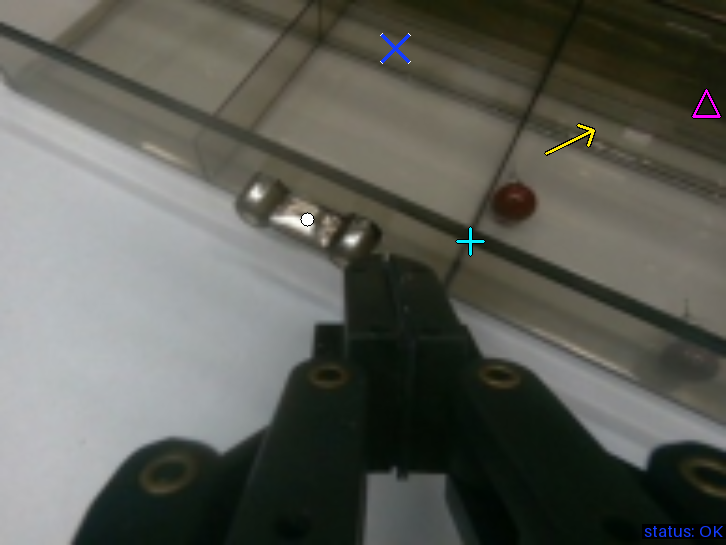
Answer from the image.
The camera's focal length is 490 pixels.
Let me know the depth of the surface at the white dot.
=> approximately 114mm
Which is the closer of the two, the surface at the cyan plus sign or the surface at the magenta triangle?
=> the surface at the cyan plus sign
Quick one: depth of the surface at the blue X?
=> approximately 166mm
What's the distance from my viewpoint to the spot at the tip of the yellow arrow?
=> approximately 154mm
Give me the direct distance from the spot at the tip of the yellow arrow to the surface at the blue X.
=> approximately 68mm
